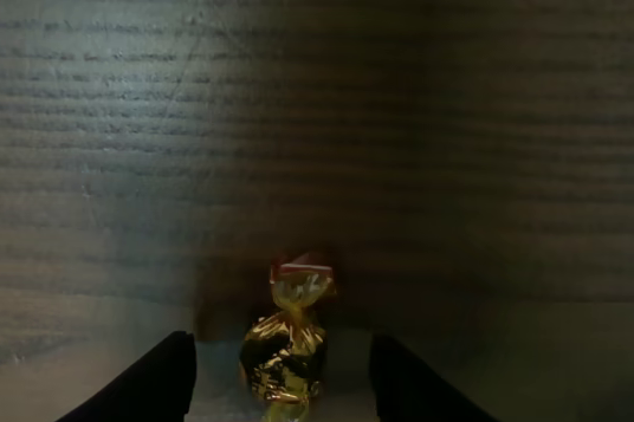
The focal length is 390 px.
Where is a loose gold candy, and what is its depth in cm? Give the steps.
Pixel: (286, 355)
Opposite edges: (247, 333), (327, 347)
Size in the image = √((327 - 247)² + (347 - 333)²) = 81 px
Physical size ≈ 2.0 cm
Distance from the camera = focal length · physical size / size in the image = 390 · 2.0 / 81 = 9.6 cm
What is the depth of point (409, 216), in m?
0.091
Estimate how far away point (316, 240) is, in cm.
9.2
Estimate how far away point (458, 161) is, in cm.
8.7
